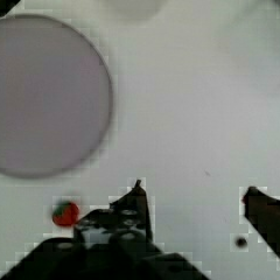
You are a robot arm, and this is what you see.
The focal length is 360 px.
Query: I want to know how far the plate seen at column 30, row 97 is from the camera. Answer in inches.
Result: 20.7 inches.
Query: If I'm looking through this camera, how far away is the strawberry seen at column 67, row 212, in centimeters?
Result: Maybe 53.9 centimeters.
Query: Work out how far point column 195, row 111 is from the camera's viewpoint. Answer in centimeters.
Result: Looks like 55.5 centimeters.
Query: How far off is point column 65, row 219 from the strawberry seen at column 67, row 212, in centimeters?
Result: Estimated: 1.0 centimeters.
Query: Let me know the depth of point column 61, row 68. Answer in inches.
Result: 20.7 inches or so.
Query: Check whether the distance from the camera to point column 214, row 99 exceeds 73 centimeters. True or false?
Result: False
